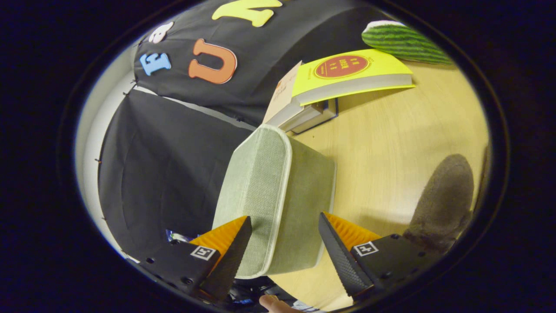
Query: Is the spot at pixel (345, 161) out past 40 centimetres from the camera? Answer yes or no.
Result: no
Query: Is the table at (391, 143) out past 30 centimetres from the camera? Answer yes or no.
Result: no
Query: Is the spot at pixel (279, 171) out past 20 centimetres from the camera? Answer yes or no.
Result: no
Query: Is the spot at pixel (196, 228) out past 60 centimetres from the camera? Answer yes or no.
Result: yes
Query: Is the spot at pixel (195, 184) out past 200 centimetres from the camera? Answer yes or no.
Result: no
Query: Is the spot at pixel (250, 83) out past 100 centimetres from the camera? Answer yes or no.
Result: no
